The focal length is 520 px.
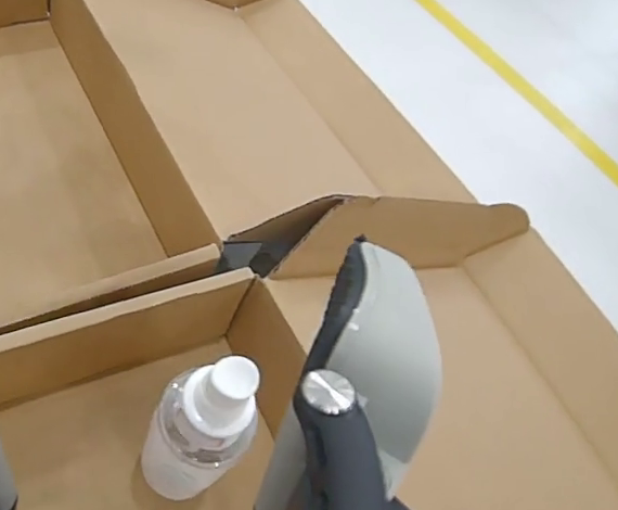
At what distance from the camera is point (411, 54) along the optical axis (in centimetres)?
176.4

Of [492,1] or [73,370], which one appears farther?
[492,1]

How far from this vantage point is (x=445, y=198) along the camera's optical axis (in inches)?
18.14

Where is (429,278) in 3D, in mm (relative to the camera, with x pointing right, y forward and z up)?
(79, 386, -16)

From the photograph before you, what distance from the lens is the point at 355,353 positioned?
3.90 inches

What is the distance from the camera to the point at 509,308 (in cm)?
41.8

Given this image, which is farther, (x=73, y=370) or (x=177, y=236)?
(x=177, y=236)

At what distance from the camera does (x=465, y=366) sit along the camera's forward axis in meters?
0.344

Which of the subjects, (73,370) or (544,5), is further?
(544,5)

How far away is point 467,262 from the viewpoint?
42.9 cm

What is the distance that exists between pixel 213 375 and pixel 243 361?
1.1 cm

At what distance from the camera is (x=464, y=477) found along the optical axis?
0.909 ft

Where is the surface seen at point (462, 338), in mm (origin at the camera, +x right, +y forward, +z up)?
(95, 363, -53)

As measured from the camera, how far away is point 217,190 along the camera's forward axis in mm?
305

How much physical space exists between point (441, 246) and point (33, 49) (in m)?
0.363

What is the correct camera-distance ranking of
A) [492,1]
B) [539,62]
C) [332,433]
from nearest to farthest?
1. [332,433]
2. [539,62]
3. [492,1]

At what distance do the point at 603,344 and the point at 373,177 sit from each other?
0.202m

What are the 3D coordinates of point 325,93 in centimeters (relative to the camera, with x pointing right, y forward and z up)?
(1.3, 49.9, 14.8)

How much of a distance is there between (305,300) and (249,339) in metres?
0.042

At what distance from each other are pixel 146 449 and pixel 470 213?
256 mm

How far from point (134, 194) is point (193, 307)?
13.1cm

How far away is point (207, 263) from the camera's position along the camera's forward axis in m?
0.271

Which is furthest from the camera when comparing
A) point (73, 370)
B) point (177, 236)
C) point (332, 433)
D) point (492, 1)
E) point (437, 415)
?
point (492, 1)
